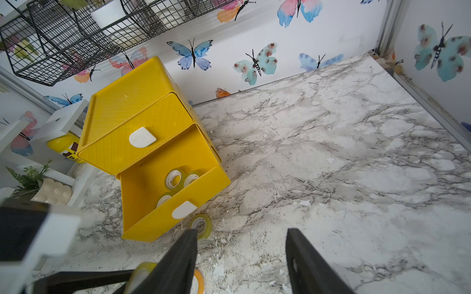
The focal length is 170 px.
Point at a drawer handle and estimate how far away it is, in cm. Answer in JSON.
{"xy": [187, 207], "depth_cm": 29.5}
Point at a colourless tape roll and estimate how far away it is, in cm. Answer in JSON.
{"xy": [200, 222], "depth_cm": 37.4}
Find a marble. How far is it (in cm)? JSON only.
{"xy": [342, 163], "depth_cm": 34.6}
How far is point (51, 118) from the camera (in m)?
0.593
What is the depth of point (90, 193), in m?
0.549
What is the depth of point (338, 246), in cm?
27.5
